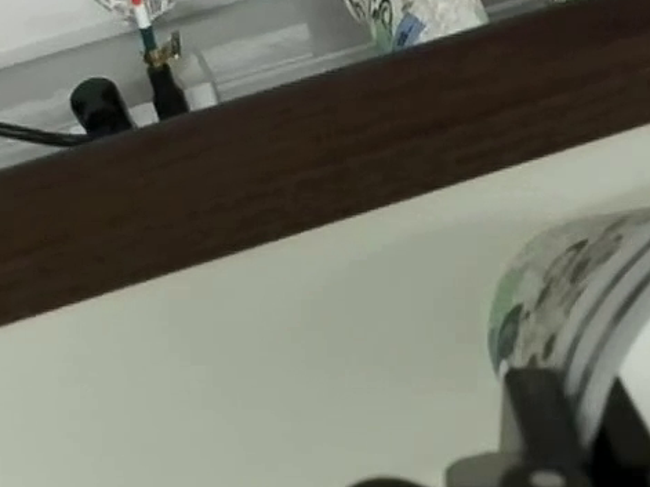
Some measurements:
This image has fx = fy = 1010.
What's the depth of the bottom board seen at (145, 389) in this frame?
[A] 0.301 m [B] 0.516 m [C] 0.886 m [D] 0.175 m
A

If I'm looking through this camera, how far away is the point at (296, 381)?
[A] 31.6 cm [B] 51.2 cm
A

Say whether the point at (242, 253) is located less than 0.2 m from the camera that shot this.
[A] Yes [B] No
B

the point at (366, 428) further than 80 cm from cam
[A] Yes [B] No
B

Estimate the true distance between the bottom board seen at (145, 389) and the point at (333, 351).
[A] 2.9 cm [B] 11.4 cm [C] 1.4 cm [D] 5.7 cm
D

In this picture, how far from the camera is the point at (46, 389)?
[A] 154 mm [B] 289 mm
B

